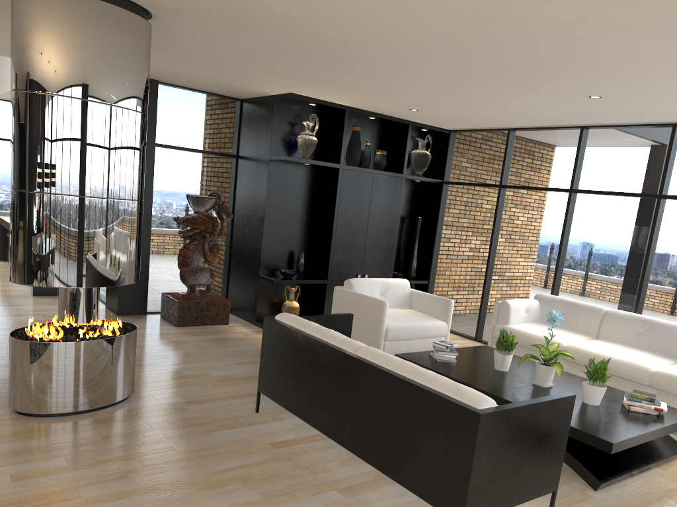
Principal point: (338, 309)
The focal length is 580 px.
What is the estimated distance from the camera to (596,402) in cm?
436

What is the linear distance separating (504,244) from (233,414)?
14.8 ft

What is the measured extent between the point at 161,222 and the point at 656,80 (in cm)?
534

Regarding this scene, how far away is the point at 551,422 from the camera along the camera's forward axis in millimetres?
3103

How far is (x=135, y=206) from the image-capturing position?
4.07m

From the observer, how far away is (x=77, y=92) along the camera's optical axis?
3565 millimetres

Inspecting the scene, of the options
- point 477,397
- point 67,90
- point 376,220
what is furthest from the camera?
point 376,220

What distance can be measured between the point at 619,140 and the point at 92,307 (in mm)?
5466

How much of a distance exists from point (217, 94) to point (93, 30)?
370cm

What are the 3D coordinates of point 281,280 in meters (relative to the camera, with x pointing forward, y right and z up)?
(6.88, -0.67, 0.34)

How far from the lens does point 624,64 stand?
3.88 m

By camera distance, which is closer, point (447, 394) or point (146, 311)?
point (447, 394)

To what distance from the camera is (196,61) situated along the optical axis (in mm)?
5358

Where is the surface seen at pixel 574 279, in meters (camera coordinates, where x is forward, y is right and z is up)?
(6.66, 2.69, 0.34)

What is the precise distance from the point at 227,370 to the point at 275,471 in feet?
6.44

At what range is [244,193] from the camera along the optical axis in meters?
7.35

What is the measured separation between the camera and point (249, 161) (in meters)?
7.22

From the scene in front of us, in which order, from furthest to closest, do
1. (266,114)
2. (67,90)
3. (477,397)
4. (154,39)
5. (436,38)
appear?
(266,114)
(154,39)
(436,38)
(67,90)
(477,397)

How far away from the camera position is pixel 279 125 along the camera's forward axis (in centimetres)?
683

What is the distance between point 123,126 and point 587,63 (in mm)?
3129

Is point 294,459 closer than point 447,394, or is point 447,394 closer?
point 447,394

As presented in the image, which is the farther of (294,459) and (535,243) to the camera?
(535,243)

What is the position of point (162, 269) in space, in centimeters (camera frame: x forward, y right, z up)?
(725, -218, 50)
